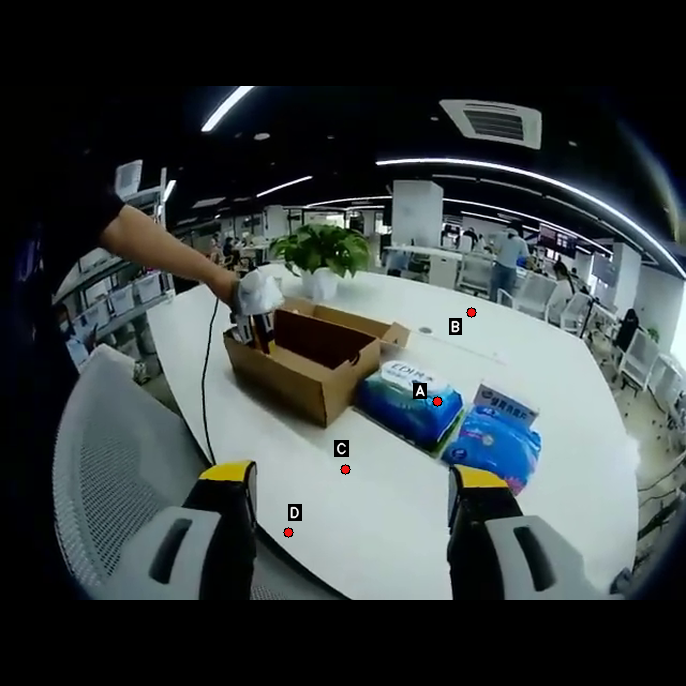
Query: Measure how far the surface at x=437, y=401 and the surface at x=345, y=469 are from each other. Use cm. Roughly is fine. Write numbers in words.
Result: Sixteen centimetres
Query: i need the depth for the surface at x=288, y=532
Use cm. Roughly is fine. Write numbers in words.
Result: Twenty centimetres
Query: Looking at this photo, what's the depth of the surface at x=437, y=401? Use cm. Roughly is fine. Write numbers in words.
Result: Thirty centimetres
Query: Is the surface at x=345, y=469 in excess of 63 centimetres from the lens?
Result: No
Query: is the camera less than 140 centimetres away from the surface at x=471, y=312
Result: Yes
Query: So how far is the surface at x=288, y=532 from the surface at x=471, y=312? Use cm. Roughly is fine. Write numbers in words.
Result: Eighty-eight centimetres
